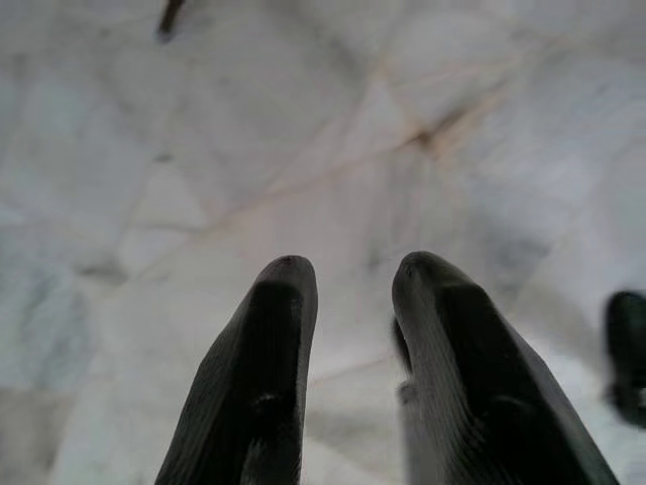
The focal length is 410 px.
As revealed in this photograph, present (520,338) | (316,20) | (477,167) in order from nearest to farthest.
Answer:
(520,338) → (477,167) → (316,20)

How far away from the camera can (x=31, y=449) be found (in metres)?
0.830

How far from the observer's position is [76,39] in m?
0.839

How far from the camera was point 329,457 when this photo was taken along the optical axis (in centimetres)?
66.8

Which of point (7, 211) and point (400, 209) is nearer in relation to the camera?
point (400, 209)

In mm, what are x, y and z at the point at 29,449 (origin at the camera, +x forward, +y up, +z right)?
(831, -416, -600)

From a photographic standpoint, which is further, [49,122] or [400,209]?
[49,122]

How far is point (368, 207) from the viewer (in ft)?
2.211

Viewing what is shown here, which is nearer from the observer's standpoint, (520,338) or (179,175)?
(520,338)

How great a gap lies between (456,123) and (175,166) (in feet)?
1.723

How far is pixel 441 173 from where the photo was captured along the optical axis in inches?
25.65

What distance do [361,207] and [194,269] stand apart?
0.339 m

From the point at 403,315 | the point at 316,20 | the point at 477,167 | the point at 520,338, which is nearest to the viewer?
the point at 520,338

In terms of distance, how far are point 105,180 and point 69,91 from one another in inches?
8.08

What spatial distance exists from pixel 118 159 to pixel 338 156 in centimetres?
45.1

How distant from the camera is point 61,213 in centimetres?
83.3

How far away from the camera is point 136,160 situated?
2.666 ft

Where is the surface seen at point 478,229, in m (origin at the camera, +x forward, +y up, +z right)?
(0.640, 0.021, 0.238)

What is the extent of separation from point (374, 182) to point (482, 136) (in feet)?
0.597

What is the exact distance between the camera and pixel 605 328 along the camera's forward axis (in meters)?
0.596

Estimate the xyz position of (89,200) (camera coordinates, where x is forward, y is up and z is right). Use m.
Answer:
(0.824, 0.086, -0.477)

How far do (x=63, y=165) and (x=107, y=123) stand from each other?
0.128 m

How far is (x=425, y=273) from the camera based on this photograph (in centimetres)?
8.5
